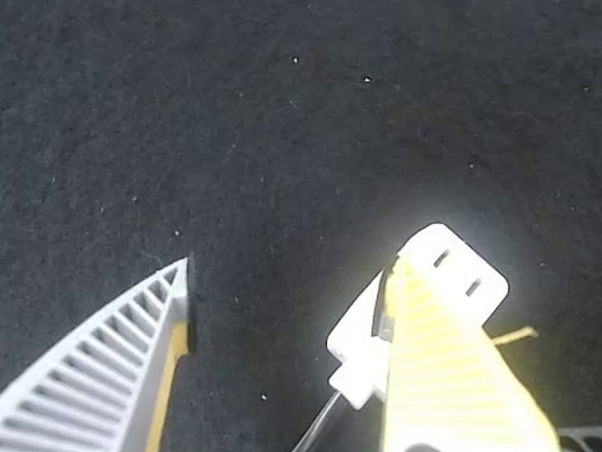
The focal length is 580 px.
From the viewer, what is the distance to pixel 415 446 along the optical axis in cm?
7.6

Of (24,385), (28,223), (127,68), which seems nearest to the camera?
(24,385)

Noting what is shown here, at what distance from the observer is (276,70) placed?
20.4 centimetres

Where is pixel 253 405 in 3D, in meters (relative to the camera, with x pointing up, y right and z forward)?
(-0.052, -0.014, 0.170)

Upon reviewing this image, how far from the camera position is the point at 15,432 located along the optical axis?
0.258ft

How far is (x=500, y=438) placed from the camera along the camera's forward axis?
0.265 ft

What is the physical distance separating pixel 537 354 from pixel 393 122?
87 mm

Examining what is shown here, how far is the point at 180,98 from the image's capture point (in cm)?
19.5

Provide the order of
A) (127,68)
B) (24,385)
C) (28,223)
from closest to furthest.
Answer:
(24,385) → (28,223) → (127,68)

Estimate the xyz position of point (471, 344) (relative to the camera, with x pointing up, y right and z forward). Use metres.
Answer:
(-0.019, 0.027, 0.096)

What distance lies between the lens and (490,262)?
0.194m

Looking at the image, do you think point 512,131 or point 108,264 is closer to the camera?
point 108,264

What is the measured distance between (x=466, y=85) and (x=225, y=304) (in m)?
0.117

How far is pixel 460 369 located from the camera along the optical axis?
0.301 feet

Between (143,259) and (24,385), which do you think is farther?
(143,259)

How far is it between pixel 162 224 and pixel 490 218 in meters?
0.108

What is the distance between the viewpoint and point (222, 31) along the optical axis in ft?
0.675

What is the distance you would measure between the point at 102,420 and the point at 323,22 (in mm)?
170

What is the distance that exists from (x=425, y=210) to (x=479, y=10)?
0.086 metres

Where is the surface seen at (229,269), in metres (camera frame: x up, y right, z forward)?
(-0.013, -0.022, 0.180)

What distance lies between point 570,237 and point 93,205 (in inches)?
6.16

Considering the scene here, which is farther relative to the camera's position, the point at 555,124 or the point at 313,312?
the point at 555,124

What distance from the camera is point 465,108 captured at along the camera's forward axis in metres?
0.210
